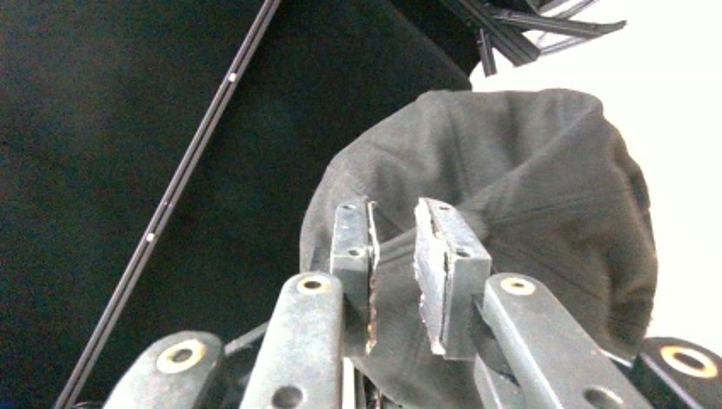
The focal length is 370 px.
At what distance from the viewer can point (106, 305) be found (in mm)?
1079

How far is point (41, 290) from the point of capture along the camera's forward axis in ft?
3.338

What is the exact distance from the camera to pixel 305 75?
1.222 m

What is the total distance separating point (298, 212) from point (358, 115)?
0.402 metres

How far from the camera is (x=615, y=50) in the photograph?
0.464 m

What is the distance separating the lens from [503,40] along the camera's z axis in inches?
56.75

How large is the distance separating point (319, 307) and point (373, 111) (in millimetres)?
1317

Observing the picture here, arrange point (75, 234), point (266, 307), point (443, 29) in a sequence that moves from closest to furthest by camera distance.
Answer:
1. point (75, 234)
2. point (266, 307)
3. point (443, 29)

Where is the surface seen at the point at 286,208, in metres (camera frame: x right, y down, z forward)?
(-0.250, 0.016, 1.264)

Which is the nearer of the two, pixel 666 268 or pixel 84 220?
pixel 666 268

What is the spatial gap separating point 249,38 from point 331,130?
0.380 meters

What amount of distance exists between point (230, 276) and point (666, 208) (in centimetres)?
116.0

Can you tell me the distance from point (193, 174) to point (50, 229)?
392mm

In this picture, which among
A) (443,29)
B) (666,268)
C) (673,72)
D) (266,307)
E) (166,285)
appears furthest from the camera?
(443,29)

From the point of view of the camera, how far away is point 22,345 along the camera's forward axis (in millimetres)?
1021

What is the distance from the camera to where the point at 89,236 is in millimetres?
1039

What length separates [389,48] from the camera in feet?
4.341

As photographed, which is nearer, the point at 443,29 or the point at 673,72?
the point at 673,72

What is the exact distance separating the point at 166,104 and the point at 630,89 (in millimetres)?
1094

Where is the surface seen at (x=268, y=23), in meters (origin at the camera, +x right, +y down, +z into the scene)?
(-0.281, -0.552, 1.124)

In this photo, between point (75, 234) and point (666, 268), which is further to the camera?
point (75, 234)

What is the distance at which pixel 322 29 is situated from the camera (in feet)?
4.008

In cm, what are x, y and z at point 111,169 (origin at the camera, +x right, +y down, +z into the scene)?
(-70.1, -9.7, 103.5)
